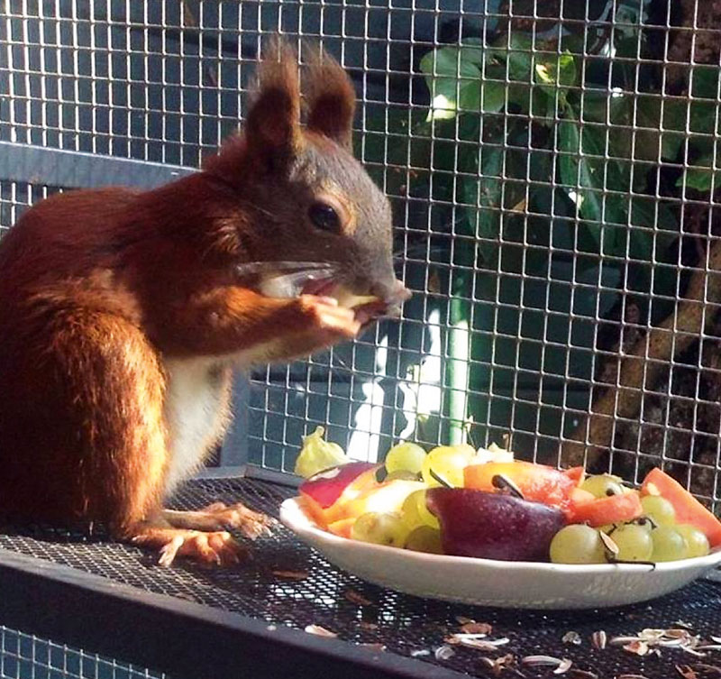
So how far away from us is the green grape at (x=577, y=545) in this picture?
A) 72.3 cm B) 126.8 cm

A) 72.3 cm

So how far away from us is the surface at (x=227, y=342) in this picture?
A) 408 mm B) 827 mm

B) 827 mm

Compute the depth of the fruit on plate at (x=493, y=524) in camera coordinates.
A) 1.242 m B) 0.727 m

B) 0.727 m

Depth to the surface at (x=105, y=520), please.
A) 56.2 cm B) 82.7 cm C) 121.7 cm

B) 82.7 cm

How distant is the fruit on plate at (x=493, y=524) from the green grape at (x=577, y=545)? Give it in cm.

2.9 cm

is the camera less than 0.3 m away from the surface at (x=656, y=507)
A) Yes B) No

B) No

